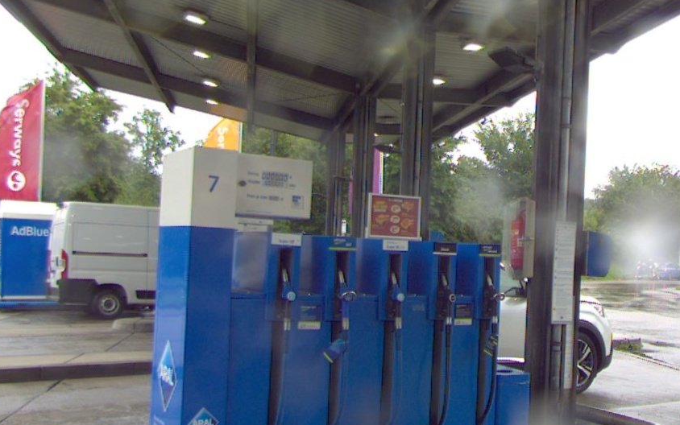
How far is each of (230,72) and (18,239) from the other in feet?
20.7

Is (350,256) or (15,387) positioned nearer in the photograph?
(350,256)

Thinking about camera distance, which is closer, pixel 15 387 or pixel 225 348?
pixel 225 348

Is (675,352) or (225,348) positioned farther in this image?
(675,352)

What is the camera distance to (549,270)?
6231 mm

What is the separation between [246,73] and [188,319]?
47.0 feet

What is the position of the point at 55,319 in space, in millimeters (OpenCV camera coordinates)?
(-5533, 2029, 16111)

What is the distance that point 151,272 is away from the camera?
5.13 metres

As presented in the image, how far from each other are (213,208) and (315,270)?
2.69 ft

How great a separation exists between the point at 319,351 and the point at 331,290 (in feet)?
1.23

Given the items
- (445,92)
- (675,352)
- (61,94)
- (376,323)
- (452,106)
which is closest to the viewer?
(376,323)

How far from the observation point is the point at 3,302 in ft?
63.4

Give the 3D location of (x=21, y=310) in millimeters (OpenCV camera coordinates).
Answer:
(-7396, 2233, 19349)

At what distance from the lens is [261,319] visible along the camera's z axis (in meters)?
4.88

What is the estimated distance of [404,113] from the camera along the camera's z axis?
12.2 meters

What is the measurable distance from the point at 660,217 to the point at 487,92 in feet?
197

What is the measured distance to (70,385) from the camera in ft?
28.2

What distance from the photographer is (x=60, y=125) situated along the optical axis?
45.8 metres

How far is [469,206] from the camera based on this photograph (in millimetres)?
58763

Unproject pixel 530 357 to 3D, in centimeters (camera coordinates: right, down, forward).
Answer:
(155, 113, 625)

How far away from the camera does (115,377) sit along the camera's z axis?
9.01 m

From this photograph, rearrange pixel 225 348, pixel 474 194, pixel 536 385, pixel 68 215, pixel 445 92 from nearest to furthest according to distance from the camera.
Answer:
pixel 225 348
pixel 536 385
pixel 68 215
pixel 445 92
pixel 474 194

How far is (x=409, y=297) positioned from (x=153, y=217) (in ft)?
5.68
